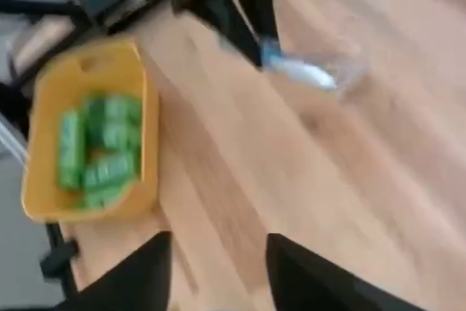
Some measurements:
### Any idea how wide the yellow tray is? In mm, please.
The yellow tray measures 151 mm across.

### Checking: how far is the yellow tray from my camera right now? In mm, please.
From the look of it, the yellow tray is 421 mm from the camera.

